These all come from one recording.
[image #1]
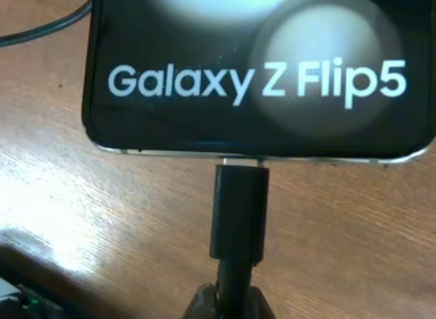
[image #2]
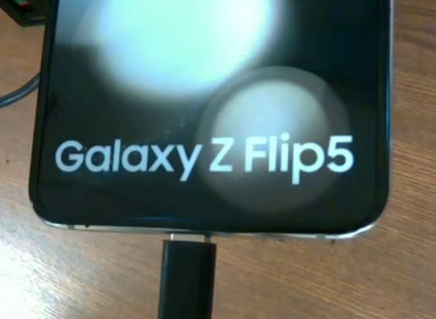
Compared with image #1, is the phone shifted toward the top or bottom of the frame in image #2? bottom
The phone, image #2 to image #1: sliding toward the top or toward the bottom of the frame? toward the top
